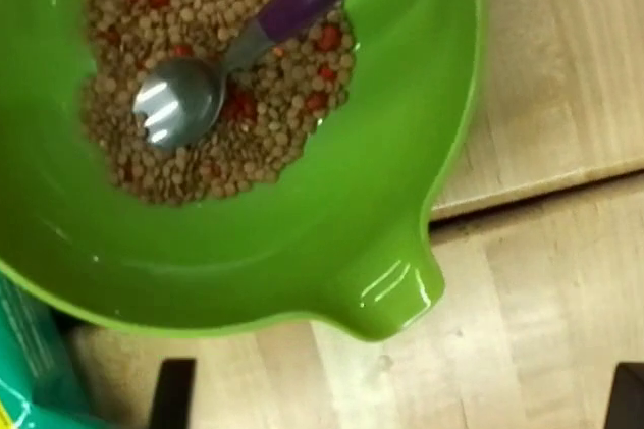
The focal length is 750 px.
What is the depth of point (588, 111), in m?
0.296
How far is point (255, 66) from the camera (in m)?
0.290
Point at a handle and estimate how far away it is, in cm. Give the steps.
Pixel: (387, 286)
Edges: (341, 327), (430, 252)
Span in pixels = sqrt((430 - 341)^2 + (327 - 252)^2) = 116 px
True span ≈ 3.7 cm
Depth = focal length * true span / span in pixels = 750 * 3.7 / 116 = 23.9 cm
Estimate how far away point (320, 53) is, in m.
0.287
